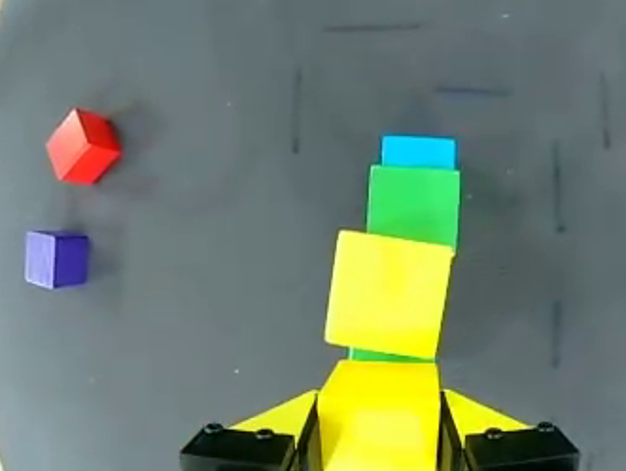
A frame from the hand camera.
Q: Please compare the spot at (x=309, y=44) and the stacked yellow cube at (x=388, y=294) and say which is nearer to the camera.
A: Checking the spot at (x=309, y=44) against the stacked yellow cube at (x=388, y=294), the one with less depth is the stacked yellow cube at (x=388, y=294).
Q: please estimate depth for the spot at (x=469, y=356)
A: The scene depth at the spot at (x=469, y=356) is 17.8 centimeters.
Q: closer one? the spot at (x=159, y=434) / the spot at (x=369, y=428)
A: In the comparison between the spot at (x=159, y=434) and the spot at (x=369, y=428), the closer to the camera is the spot at (x=369, y=428).
